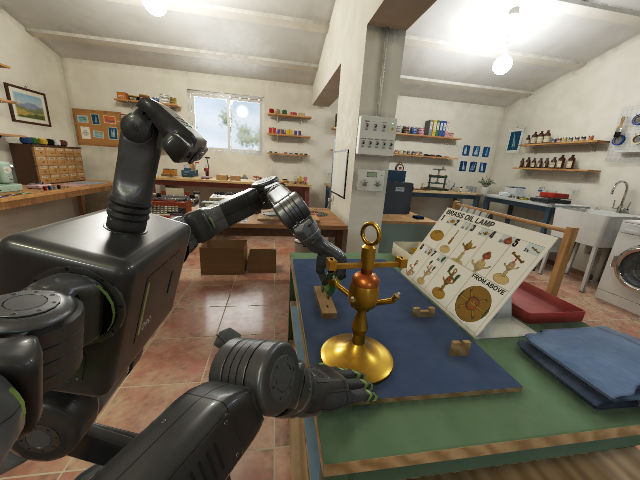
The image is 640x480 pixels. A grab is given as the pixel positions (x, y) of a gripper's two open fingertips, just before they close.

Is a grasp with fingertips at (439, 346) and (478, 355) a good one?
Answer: Yes

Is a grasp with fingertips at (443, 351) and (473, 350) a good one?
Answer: Yes

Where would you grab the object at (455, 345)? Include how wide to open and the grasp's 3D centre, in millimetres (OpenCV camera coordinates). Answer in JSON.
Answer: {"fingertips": [[447, 351], [471, 352]], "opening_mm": 53, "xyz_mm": [304, 243, 590]}

